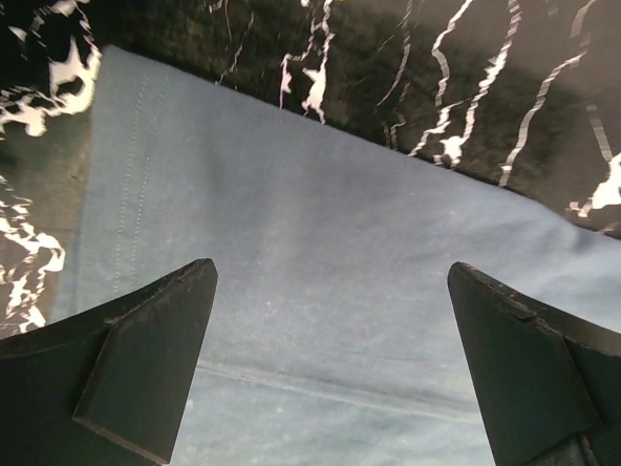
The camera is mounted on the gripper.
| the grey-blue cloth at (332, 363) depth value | 0.206 m |
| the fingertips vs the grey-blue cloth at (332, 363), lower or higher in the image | higher |
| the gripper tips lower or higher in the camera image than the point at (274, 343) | higher |
